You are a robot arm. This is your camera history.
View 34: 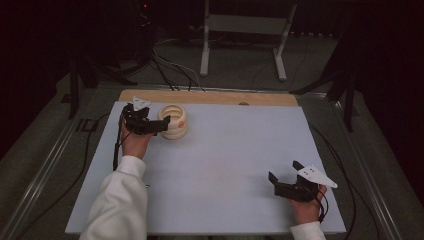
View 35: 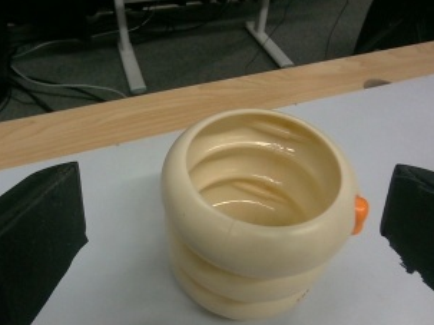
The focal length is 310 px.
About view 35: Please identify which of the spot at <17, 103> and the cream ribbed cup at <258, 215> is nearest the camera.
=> Should be the cream ribbed cup at <258, 215>.
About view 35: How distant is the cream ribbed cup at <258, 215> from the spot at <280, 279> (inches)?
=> Best guess: 2.7 in.
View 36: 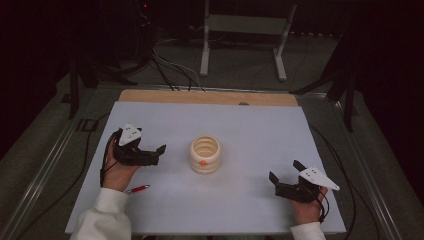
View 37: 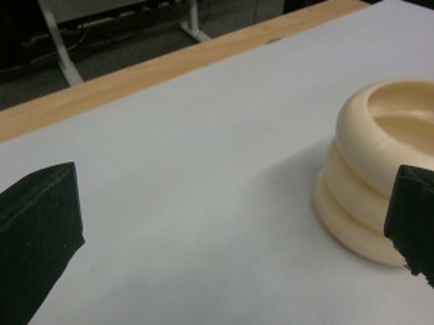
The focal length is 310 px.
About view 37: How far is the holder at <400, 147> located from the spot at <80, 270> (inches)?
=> I get 8.8 in.
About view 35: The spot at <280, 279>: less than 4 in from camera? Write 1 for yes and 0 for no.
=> 0
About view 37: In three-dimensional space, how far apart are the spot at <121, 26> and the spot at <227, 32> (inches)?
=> It comes to 27.4 in.
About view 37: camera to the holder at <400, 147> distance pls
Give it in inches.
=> It's about 6.7 in away.
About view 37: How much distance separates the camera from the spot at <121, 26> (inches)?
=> 78.7 in or so.
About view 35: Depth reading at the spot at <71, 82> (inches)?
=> Roughly 57.0 in.
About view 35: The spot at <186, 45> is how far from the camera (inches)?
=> It's roughly 68.0 in from the lens.
